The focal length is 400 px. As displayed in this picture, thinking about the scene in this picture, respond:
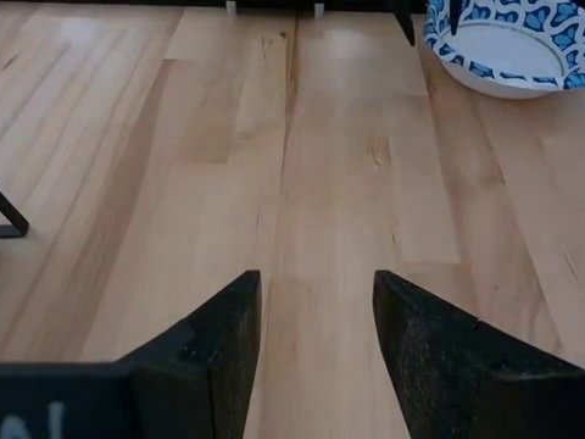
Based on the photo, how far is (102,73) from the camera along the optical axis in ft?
1.355

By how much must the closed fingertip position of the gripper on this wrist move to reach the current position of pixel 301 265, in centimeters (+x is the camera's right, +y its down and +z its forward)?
(-0.2, 1.2, 17.0)

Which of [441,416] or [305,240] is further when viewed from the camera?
[305,240]

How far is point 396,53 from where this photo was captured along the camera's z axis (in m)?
0.445

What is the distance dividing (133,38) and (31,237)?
27.8cm

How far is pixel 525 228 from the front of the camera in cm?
30.3

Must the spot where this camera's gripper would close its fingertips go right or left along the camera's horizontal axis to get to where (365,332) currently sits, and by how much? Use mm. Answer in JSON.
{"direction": "right", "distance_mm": 37}

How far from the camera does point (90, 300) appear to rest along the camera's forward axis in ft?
0.853

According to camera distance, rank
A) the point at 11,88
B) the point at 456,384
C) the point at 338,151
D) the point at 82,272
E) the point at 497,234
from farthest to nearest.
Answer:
the point at 11,88
the point at 338,151
the point at 497,234
the point at 82,272
the point at 456,384

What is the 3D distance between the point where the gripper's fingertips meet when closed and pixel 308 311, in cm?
15.5

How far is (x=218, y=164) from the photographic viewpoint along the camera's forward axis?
1.107ft

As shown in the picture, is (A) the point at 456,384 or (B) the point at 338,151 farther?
(B) the point at 338,151

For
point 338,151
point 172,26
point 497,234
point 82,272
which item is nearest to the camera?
point 82,272

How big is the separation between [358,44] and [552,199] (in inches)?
10.41

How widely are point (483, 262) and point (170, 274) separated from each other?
0.731ft

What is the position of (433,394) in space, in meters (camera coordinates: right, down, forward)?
(0.026, 0.033, 0.074)

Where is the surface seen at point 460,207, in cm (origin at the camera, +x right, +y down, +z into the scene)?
(13.3, -0.9, 31.4)

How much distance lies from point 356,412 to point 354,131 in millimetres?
239

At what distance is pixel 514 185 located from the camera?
328 mm

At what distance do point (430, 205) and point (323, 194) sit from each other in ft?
0.280

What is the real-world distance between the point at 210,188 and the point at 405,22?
0.244 m

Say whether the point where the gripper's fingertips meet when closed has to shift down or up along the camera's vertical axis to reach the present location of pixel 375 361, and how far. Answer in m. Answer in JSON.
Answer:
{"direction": "down", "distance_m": 0.067}

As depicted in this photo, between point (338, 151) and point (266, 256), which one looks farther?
point (338, 151)

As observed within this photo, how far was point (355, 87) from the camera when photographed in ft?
1.327

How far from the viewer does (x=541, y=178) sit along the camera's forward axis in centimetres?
33.4

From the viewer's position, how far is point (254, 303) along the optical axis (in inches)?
3.49

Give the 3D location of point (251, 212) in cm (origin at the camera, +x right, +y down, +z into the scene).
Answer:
(-3.2, -0.5, 30.7)
